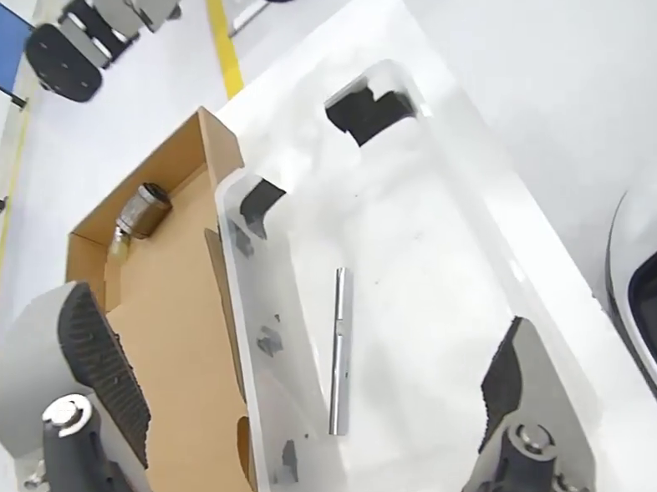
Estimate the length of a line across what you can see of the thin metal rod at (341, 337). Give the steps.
Physical size: about 14.9 cm
Edges: (338, 435), (344, 268)
Size in pixels = sqrt((344 - 338)^2 + (435 - 268)^2) = 167 px
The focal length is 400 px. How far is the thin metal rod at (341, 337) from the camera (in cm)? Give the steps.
Depth = focal length * physical size / size in pixels = 400 * 14.9 / 167 = 35.7 cm
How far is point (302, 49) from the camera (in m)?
0.54
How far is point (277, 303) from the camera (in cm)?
37.4
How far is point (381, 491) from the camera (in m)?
0.31
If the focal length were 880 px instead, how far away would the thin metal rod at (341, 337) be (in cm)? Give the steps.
Depth = focal length * physical size / size in pixels = 880 * 14.9 / 167 = 78.5 cm
